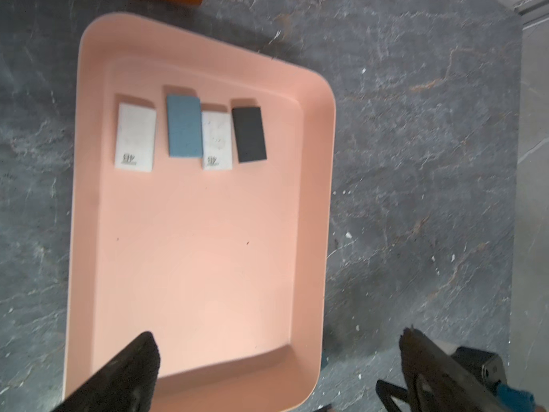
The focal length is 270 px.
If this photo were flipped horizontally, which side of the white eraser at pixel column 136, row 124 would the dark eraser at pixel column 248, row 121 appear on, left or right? Left.
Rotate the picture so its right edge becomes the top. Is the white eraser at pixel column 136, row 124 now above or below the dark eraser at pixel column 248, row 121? Below.
